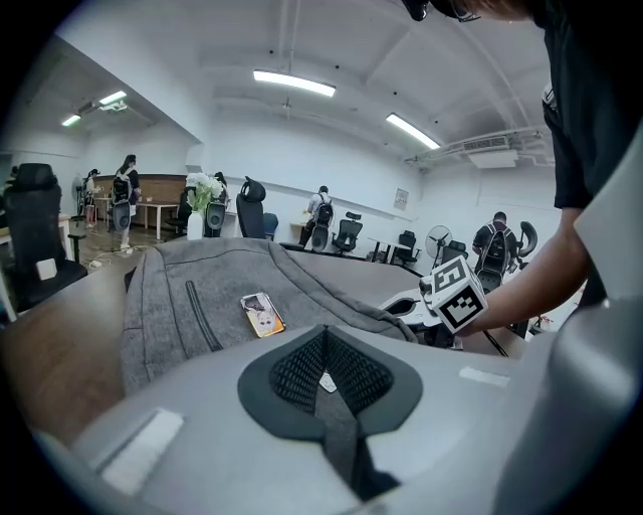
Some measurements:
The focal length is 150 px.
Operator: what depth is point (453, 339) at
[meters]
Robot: 0.171 m.
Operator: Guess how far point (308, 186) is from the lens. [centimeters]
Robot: 300.3 cm.
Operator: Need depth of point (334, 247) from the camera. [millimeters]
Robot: 3538 mm.
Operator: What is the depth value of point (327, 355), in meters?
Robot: 0.097 m.
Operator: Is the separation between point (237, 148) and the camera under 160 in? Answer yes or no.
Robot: Yes.
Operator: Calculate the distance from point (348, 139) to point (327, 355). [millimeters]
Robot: 3771 mm.
